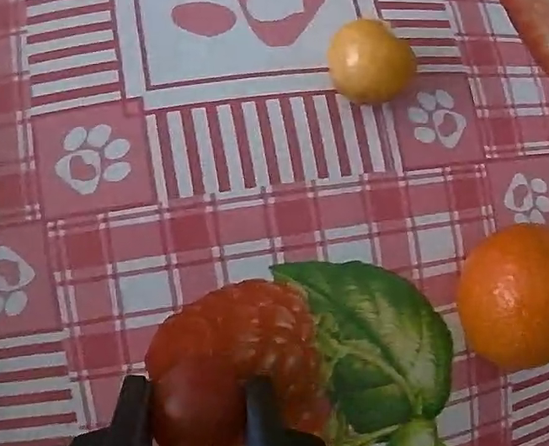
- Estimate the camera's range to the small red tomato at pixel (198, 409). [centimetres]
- roughly 10.4cm
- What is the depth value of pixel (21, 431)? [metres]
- roughly 0.121m
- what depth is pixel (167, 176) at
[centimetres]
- roughly 13.6cm
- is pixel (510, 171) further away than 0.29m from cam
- no
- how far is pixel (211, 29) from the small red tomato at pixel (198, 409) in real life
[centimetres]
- roughly 10.2cm
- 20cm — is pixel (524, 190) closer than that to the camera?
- yes
